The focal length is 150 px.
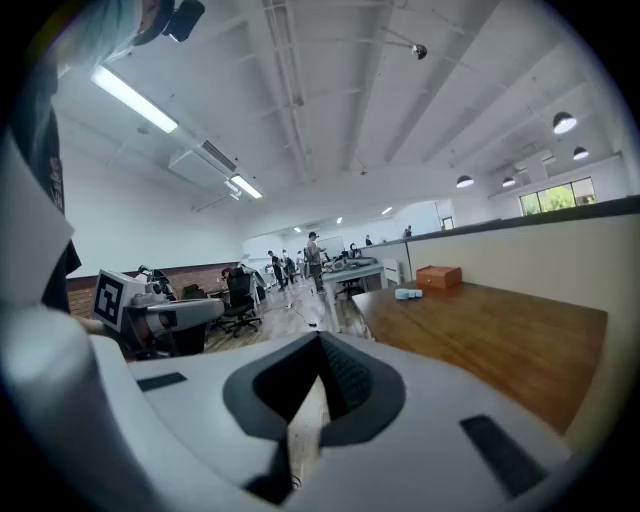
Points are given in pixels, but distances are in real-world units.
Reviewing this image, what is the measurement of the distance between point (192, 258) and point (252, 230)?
6.969ft

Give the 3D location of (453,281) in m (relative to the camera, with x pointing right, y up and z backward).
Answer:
(0.700, -0.126, -0.652)

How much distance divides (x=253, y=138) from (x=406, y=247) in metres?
3.168

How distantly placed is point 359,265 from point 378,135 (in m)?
3.386

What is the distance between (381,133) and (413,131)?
838mm

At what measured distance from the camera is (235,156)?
2543mm

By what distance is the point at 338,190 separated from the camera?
174.20 inches

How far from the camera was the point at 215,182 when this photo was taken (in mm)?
2759

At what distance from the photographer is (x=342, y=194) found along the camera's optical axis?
4.434 metres

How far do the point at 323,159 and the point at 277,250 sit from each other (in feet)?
11.280

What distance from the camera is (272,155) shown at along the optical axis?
2913mm

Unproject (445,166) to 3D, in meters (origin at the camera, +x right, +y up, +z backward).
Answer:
(4.350, 3.243, -3.958)

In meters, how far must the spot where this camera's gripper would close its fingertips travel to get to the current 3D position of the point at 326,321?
2.374

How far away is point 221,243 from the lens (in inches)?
150.09

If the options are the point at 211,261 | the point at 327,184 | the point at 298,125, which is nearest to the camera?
the point at 298,125

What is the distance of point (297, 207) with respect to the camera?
4479 mm

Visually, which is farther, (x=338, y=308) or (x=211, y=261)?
(x=211, y=261)

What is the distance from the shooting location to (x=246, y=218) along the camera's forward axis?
453.9cm

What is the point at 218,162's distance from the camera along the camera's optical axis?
6.143ft

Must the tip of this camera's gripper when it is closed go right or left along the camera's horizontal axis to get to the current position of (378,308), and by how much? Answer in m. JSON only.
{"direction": "right", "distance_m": 0.276}

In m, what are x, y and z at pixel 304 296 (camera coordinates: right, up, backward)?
(-0.496, -1.064, -4.066)

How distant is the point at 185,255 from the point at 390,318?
383.1 cm

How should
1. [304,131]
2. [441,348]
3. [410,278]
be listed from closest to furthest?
[441,348]
[410,278]
[304,131]

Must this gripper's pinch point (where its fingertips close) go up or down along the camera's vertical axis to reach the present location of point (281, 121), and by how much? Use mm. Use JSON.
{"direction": "up", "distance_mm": 2479}

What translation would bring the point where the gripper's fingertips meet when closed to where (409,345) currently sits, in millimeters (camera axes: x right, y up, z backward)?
(262, -204, -264)

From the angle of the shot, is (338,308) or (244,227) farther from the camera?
(244,227)
